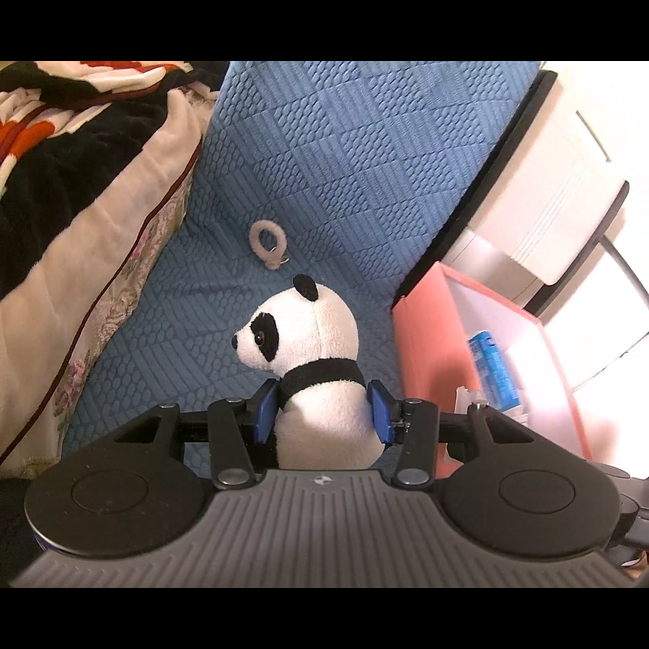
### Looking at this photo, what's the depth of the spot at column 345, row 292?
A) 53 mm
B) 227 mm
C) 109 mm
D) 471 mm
D

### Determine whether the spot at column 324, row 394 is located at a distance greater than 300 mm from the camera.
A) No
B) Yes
A

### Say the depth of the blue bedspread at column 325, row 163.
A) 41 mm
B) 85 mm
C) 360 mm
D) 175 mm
C

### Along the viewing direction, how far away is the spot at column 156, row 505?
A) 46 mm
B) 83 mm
A

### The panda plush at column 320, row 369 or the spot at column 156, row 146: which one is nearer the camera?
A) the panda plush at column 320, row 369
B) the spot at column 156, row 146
A

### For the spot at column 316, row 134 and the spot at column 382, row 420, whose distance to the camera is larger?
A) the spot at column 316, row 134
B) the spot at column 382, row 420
A

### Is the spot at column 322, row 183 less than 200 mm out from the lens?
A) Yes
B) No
B

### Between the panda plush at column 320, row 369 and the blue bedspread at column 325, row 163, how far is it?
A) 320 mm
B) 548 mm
A

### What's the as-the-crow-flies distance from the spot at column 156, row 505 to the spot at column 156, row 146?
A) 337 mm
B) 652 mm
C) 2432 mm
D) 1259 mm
A

